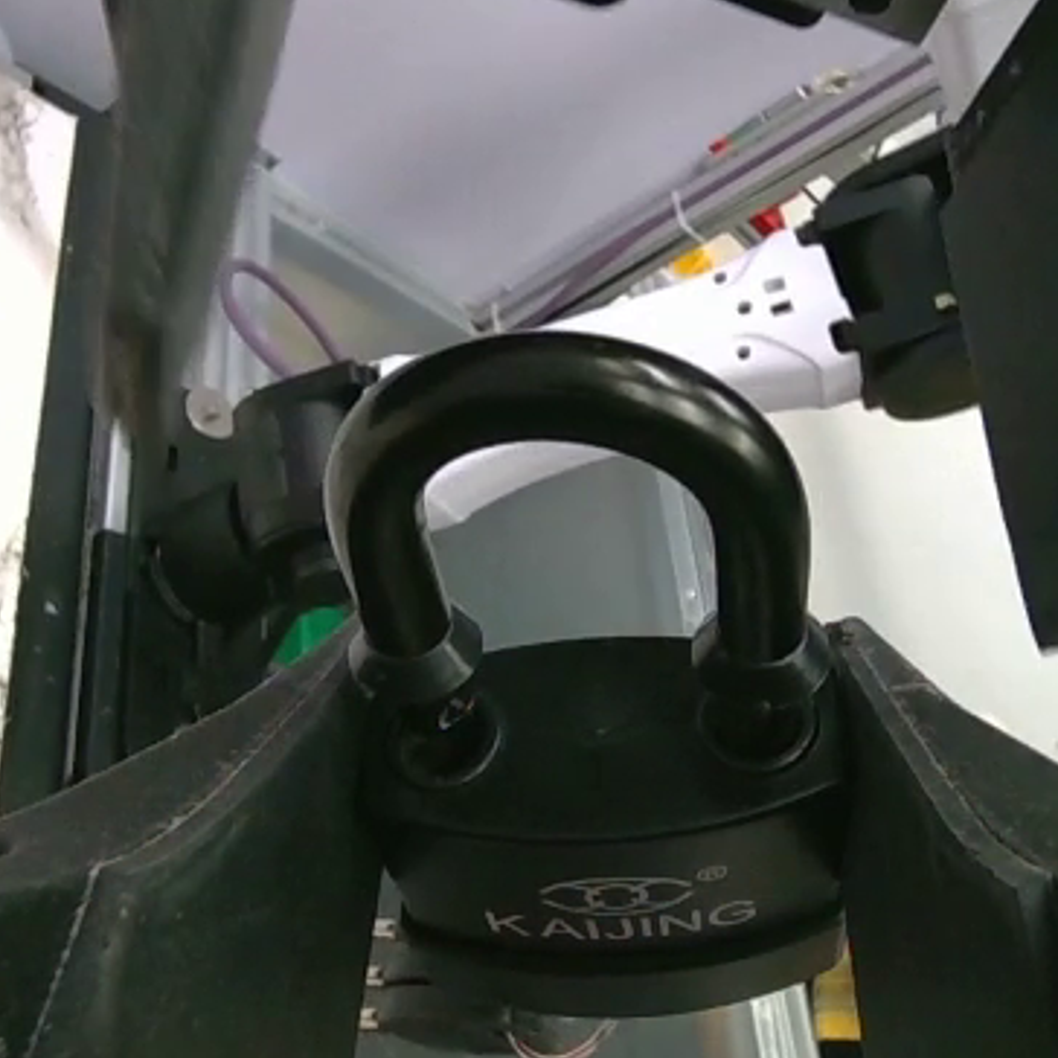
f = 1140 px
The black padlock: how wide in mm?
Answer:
48
